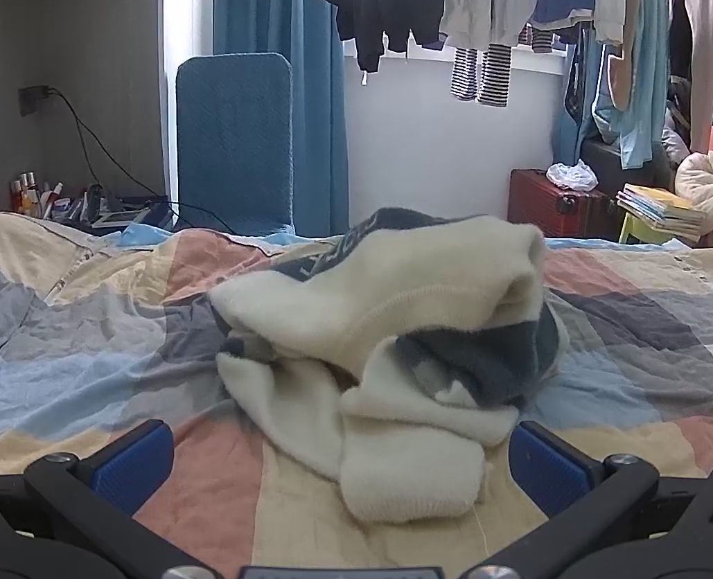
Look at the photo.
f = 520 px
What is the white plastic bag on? The white plastic bag is on top of the red suitcase.
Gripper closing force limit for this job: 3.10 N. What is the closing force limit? The closing force limit is 3.10 N.
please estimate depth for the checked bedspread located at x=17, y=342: I'd estimate 0.64m.
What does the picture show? A crumpled cream and dark garment lies on a bed with a multicoloured checked cover, in front of a gripper, with laundry hanging in the background.
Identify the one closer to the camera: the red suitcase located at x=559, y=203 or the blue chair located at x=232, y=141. That's the blue chair.
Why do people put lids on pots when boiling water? A lid traps heat, so the water boils faster.
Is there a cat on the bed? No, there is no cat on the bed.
